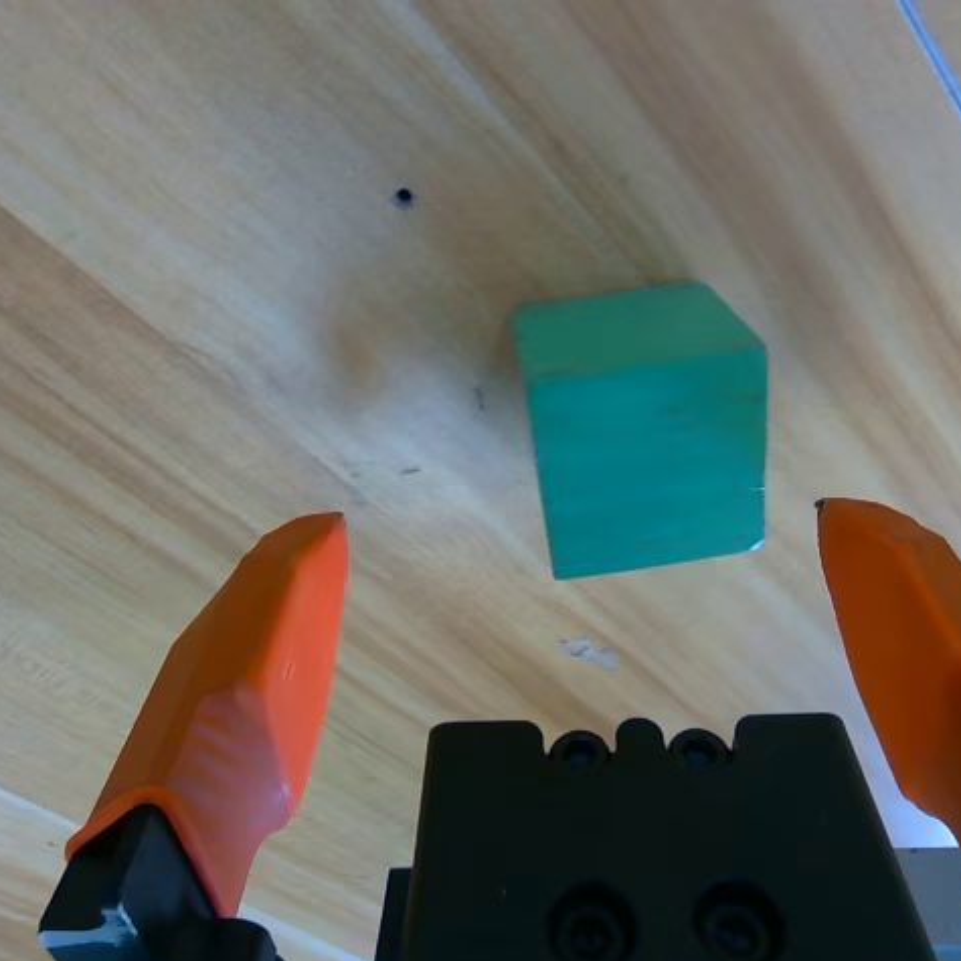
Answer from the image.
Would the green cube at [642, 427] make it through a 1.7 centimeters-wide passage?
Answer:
no
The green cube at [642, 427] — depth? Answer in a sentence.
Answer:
From where the picture was taken, the green cube at [642, 427] is about 13.4 centimeters away.
